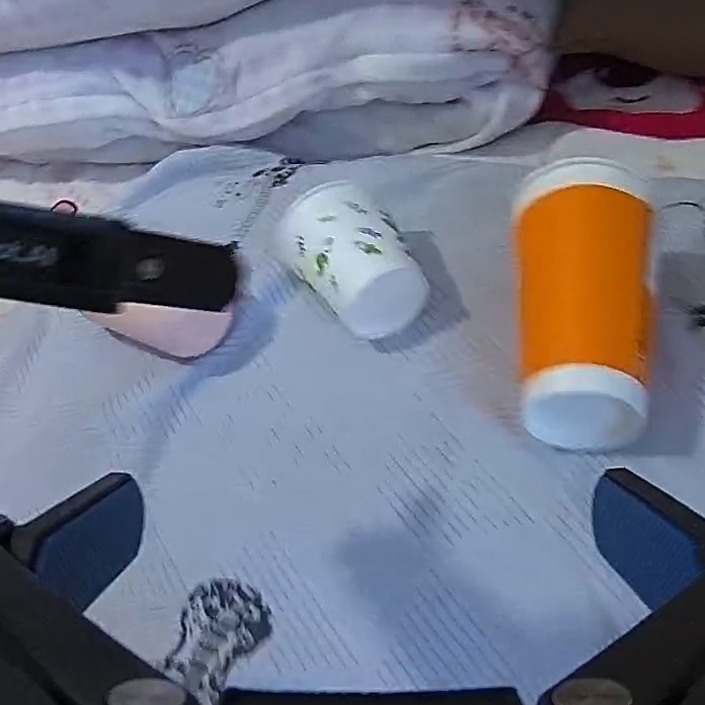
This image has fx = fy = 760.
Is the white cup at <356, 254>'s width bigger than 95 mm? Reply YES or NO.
NO
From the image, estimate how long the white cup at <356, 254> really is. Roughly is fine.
102 mm
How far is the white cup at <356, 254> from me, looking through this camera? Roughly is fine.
417 mm
